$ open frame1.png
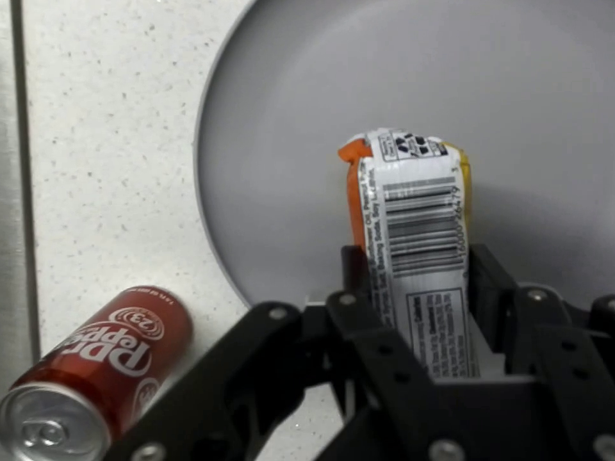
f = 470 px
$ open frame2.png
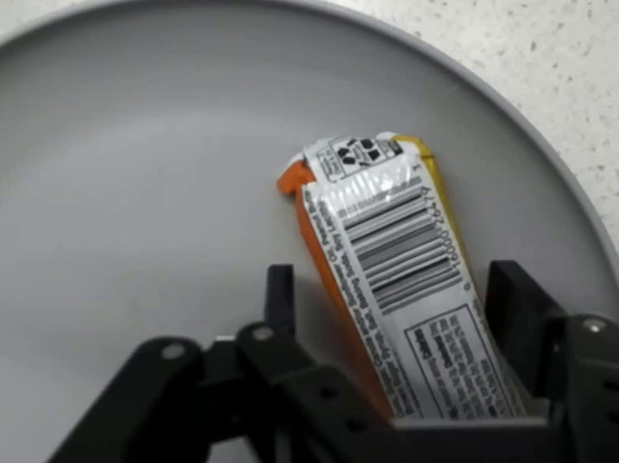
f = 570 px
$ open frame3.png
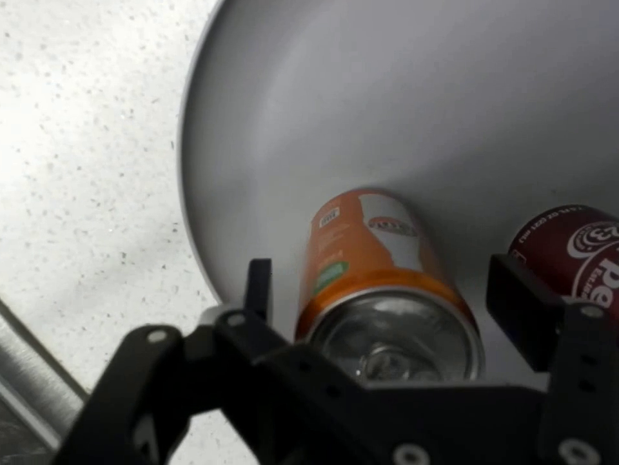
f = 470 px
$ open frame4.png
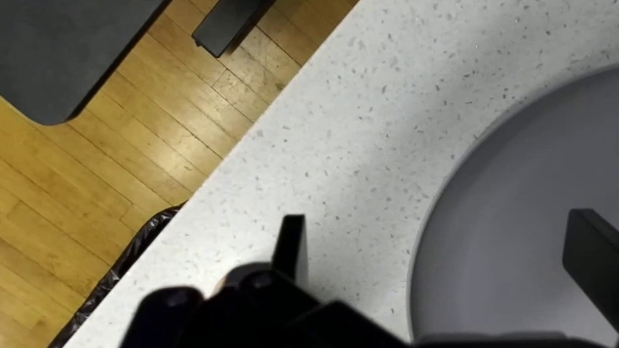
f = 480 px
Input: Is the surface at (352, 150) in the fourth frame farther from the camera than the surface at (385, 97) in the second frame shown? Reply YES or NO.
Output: YES
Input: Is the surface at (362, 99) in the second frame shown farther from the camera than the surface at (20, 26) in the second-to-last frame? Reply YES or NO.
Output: NO
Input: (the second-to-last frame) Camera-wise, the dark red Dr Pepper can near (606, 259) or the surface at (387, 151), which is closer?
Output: dark red Dr Pepper can near (606, 259)
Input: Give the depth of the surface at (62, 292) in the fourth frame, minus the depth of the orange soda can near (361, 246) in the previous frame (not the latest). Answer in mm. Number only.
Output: 1140
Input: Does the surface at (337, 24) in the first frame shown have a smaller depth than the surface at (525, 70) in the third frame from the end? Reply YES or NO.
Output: NO
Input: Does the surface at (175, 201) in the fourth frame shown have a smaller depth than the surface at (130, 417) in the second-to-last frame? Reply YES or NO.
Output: NO
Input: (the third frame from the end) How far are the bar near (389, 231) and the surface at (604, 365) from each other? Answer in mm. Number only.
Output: 68
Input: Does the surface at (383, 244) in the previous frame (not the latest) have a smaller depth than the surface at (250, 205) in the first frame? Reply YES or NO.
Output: YES
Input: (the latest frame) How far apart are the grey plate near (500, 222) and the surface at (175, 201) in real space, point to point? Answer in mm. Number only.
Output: 1037
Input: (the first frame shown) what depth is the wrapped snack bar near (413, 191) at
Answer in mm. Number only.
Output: 158
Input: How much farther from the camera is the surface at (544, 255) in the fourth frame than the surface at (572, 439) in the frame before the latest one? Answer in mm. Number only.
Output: 200
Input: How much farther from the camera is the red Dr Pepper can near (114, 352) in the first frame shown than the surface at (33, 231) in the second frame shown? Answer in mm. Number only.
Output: 58
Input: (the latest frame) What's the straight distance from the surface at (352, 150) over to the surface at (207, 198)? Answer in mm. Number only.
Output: 87
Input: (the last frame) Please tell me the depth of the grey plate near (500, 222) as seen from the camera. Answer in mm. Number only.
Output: 269
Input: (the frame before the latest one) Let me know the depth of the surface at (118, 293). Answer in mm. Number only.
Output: 250
